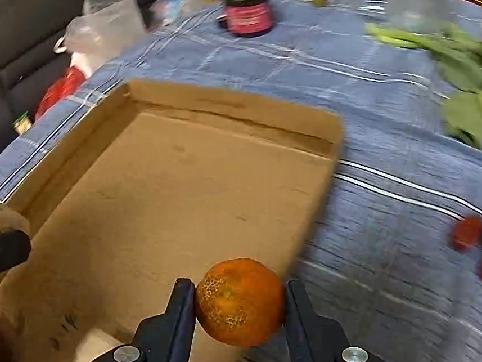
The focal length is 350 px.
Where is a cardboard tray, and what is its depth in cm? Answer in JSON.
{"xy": [173, 179], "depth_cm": 26.0}
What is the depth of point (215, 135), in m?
0.283
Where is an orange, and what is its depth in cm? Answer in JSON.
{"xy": [239, 299], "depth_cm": 10.3}
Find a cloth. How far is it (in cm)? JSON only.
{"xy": [401, 167], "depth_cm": 23.5}
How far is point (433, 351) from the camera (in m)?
0.155
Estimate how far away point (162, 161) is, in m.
0.274
